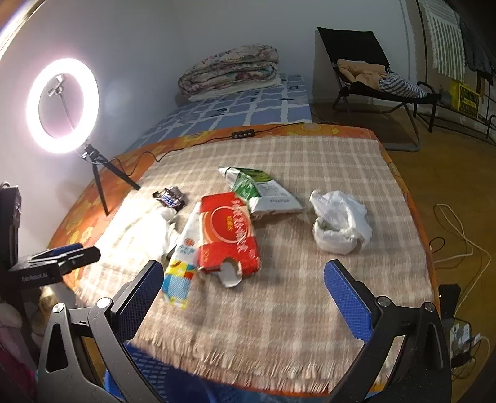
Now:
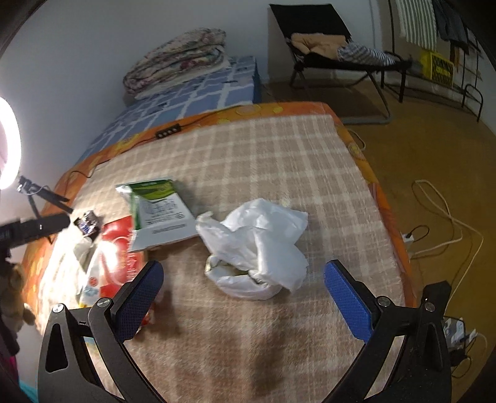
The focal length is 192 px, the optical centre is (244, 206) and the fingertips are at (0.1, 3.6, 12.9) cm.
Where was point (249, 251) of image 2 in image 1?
[342, 216]
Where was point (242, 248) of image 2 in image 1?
[338, 214]
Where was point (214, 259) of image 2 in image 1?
[321, 219]
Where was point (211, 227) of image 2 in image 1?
[320, 198]
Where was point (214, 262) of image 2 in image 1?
[320, 221]
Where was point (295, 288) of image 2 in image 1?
[362, 248]
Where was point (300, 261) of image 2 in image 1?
[369, 226]
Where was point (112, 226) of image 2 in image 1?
[212, 198]
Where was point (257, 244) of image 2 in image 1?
[347, 212]
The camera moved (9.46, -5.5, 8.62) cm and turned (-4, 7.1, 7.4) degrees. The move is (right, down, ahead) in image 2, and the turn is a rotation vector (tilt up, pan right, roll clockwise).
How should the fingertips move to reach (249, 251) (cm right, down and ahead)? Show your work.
In image 1: (342, 216)
Lens distortion: too large to triangulate
Depth by eye ≈ 15.1 cm
Right of the camera ≈ 0.4 cm
Down from the camera ≈ 3.7 cm
Offset = (right, down, depth) - fingertips = (0.4, 3.7, 15.1) - (0.1, 3.6, 12.9) = (0.3, 0.1, 2.2) cm
Is that point where the fingertips would close? no
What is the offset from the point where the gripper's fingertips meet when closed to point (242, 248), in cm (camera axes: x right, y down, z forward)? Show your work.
In image 1: (338, 214)
Lens distortion: too large to triangulate
Depth by eye ≈ 15.3 cm
Right of the camera ≈ -0.1 cm
Down from the camera ≈ 3.5 cm
Offset = (right, down, depth) - fingertips = (-0.1, 3.5, 15.3) - (0.1, 3.6, 12.9) = (-0.2, -0.1, 2.4) cm
Is that point where the fingertips would close? no
